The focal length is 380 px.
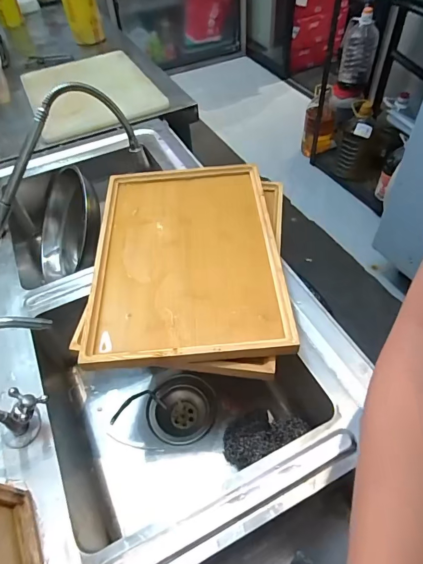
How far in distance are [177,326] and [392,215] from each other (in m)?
1.124

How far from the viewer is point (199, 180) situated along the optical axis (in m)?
0.667

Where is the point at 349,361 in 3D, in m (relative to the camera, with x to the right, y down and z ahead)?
(0.172, 0.099, 0.473)

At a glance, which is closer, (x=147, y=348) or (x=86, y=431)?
(x=147, y=348)

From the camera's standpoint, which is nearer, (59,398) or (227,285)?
(227,285)

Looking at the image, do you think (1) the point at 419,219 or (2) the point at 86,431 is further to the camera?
(1) the point at 419,219

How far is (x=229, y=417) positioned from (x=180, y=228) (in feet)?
1.014

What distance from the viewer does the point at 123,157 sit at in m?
0.829

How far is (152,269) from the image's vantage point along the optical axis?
546 millimetres

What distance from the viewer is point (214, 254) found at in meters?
0.572

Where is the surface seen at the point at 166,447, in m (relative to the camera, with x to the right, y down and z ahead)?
(-0.070, 0.255, 0.584)

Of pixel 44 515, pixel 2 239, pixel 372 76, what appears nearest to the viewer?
pixel 44 515

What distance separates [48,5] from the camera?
1.470 metres

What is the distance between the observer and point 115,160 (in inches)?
32.59

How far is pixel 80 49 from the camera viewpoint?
1.179 metres

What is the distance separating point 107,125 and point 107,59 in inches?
14.08

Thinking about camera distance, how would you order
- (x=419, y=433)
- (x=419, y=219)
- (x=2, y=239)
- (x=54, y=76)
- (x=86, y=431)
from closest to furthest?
1. (x=419, y=433)
2. (x=86, y=431)
3. (x=2, y=239)
4. (x=54, y=76)
5. (x=419, y=219)

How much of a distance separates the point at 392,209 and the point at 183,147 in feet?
2.789

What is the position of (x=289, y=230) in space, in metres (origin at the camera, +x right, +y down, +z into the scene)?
(0.366, -0.240, 1.782)

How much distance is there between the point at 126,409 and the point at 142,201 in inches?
13.50

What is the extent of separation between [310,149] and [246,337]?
1989 millimetres

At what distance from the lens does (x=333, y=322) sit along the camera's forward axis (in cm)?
51.3

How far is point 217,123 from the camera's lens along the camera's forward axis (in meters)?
2.424
